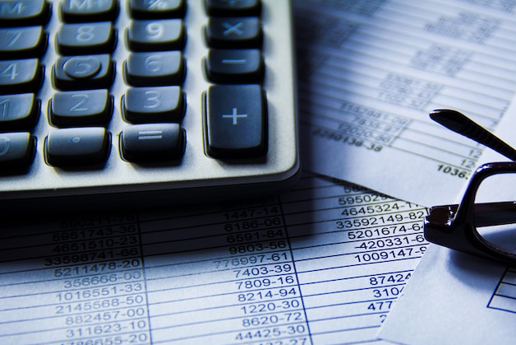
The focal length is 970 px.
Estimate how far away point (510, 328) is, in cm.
20.5
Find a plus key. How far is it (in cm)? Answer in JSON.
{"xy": [235, 122], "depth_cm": 22.8}
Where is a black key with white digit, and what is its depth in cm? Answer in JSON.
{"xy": [80, 108], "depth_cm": 22.8}
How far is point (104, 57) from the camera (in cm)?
23.9
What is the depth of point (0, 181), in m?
0.219
